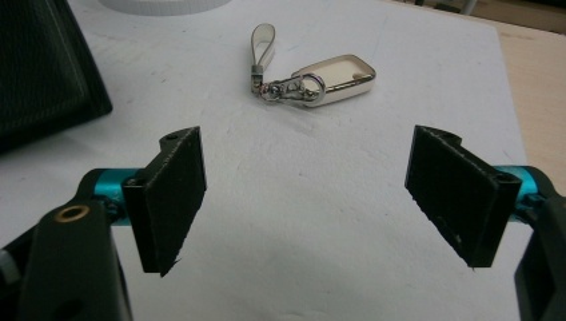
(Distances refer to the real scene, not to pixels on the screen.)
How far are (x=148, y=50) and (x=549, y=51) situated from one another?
1.399ft

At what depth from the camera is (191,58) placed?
0.836 feet

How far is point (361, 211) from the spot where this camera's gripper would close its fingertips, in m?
0.060

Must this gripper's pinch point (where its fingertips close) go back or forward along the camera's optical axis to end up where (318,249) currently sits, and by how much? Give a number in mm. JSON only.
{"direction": "forward", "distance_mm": 30}

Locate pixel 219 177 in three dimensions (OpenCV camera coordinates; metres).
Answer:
(-0.037, 0.010, 0.169)

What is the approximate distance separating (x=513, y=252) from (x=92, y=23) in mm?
387

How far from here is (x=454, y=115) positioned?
21.9 centimetres

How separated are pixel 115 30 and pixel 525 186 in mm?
336

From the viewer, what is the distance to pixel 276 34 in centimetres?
29.5

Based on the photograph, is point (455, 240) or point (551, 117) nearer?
point (455, 240)

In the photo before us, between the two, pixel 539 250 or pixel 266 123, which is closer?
pixel 539 250

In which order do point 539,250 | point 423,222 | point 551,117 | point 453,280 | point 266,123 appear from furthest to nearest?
1. point 551,117
2. point 266,123
3. point 423,222
4. point 453,280
5. point 539,250

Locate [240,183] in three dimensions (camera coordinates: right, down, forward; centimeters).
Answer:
(-2.4, 1.4, 16.6)

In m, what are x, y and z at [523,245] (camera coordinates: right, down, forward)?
(0.125, 0.044, 0.149)

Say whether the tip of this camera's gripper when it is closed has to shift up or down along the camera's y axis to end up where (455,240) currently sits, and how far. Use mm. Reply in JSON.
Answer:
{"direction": "down", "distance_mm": 17}

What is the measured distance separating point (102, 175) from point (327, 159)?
0.128m

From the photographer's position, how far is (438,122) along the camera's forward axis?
21.3 centimetres

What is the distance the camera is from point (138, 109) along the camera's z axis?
0.205m

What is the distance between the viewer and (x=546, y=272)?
0.199 ft

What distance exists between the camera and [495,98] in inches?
9.39

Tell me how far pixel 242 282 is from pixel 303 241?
0.035 m

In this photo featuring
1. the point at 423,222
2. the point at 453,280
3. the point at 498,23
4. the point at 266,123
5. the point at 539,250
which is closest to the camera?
the point at 539,250

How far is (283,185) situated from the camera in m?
0.167

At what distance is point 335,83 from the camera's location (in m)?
0.223

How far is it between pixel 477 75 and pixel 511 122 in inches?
2.55

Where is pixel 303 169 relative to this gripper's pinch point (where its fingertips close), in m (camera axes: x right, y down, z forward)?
(0.004, -0.001, 0.064)

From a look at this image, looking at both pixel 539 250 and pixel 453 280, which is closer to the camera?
pixel 539 250
